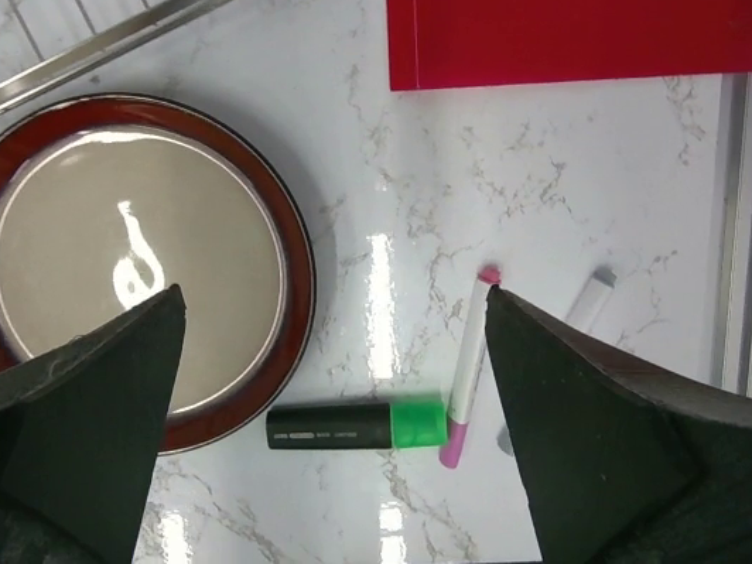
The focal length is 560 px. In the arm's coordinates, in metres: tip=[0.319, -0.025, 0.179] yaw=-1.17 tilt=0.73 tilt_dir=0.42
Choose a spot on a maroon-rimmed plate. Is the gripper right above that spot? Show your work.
Maroon-rimmed plate: at (132, 260)
Spot straight below the gripper: (340, 224)
Offset right in the picture ≈ -0.120 m
Offset up in the picture ≈ -0.021 m
Picture right, in the arm's axes = (cos(yaw), sin(yaw)) = (cos(-1.17), sin(-1.17)) = (0.390, -0.921)
Picture up, in the arm's axes = (-sin(yaw), cos(yaw)) = (0.921, 0.390)
Move = offset right × picture right + offset up × picture up = -0.120 × (0.390, -0.921) + (-0.021) × (0.921, 0.390) = (-0.066, 0.102) m
Target = tip + move = (0.319, -0.025) + (-0.066, 0.102) = (0.253, 0.077) m
Length of the move = √((-0.066)² + 0.102²) = 0.121 m
Lined up (within 0.02 m)? 0.121 ≥ 0.02, so no
